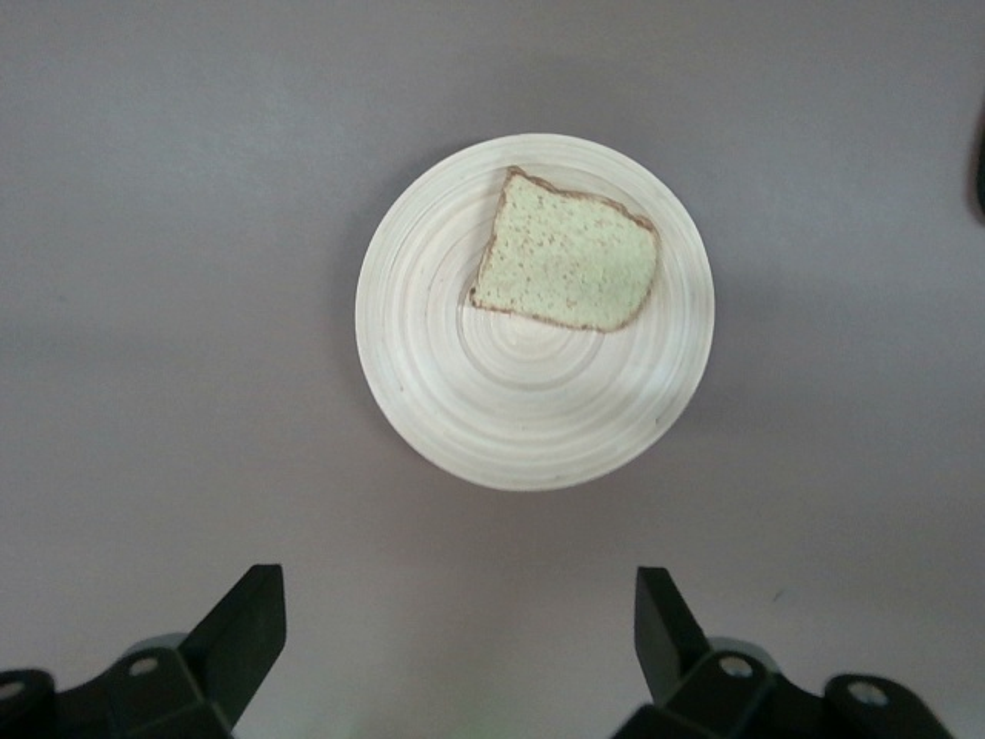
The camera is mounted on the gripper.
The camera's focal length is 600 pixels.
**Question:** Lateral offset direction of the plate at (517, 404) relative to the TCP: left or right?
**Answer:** Right.

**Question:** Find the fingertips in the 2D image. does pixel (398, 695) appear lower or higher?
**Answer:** Lower.

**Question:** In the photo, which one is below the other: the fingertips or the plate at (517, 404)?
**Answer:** The fingertips.

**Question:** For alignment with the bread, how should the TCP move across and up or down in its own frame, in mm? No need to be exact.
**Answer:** Right by 70 millimeters, up by 128 millimeters.

